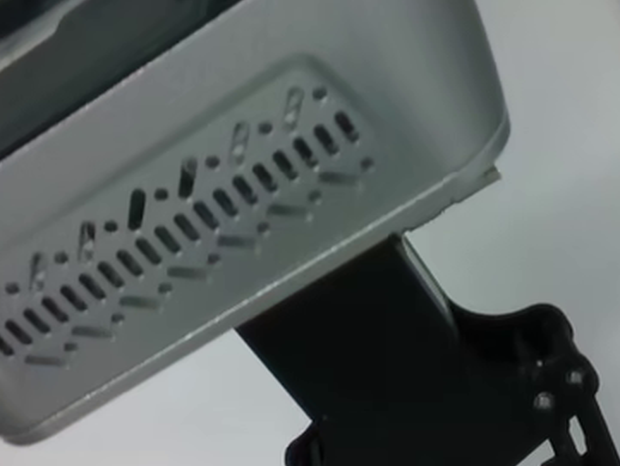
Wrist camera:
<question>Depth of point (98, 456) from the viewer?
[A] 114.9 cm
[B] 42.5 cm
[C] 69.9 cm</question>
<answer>B</answer>
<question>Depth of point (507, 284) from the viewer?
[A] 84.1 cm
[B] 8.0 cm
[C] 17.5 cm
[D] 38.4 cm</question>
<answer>D</answer>
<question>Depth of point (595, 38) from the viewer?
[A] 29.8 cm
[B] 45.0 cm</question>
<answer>B</answer>
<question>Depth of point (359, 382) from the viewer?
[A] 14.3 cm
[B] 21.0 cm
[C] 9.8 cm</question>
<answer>B</answer>
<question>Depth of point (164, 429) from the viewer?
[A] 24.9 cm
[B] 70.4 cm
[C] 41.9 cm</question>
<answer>C</answer>
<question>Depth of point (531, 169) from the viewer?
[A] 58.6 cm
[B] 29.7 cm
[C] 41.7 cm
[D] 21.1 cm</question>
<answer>C</answer>
